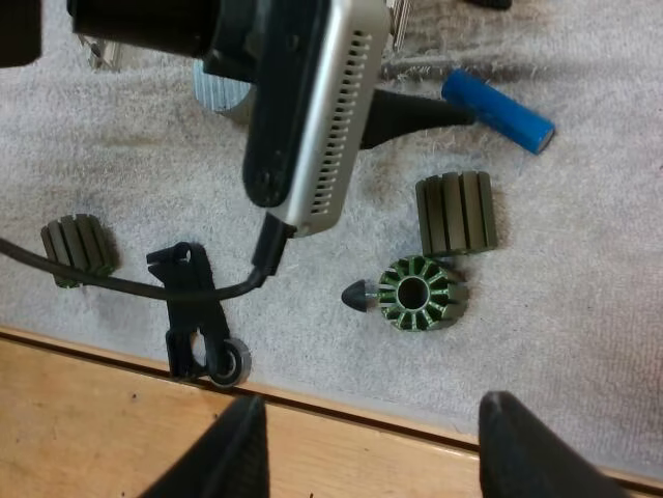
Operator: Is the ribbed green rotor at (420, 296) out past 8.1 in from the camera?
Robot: Yep
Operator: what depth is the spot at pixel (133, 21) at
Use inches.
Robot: 9.4 in
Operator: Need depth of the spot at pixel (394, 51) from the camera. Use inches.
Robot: 15.0 in
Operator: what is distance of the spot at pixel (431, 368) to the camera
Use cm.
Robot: 36.1 cm
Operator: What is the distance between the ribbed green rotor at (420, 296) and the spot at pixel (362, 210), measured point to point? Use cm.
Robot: 8.0 cm
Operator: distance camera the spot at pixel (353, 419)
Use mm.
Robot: 382 mm
